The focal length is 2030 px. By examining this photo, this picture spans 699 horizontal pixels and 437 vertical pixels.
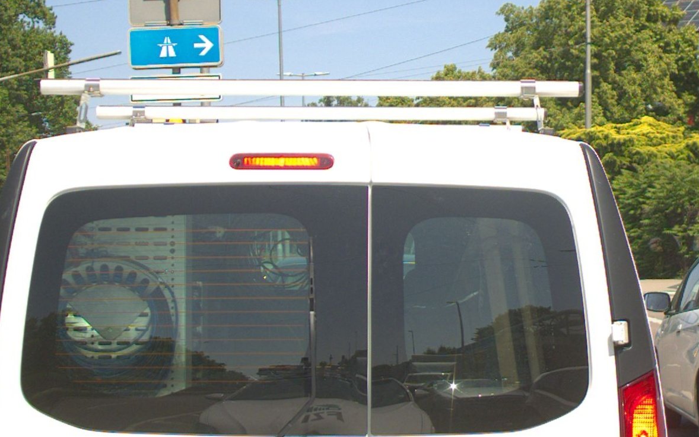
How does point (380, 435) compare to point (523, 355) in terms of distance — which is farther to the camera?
point (523, 355)

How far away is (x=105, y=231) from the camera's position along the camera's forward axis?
454 cm

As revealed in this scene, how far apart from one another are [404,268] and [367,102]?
18.2 inches

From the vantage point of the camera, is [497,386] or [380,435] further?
[497,386]

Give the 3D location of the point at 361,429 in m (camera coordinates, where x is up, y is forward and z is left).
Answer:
(-0.45, 4.33, -0.03)

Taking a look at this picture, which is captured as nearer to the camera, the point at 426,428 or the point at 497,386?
the point at 426,428

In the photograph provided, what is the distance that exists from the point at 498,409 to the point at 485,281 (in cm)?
32

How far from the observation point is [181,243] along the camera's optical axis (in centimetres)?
483

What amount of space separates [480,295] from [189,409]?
2.65ft

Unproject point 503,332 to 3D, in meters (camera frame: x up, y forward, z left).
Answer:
(-0.27, 4.78, -0.36)

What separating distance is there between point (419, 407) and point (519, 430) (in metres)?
0.23

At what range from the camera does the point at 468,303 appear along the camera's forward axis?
16.7 ft

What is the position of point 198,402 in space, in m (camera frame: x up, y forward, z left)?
(-0.40, 4.49, 0.33)

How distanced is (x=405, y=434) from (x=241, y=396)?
0.89 meters

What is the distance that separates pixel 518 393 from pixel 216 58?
2181cm

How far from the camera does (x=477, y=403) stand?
536 centimetres

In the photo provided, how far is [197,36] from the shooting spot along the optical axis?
2633 cm

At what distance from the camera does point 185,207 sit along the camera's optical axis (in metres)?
4.47

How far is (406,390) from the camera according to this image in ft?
14.3

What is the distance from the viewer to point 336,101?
4675mm

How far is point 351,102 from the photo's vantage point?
184 inches
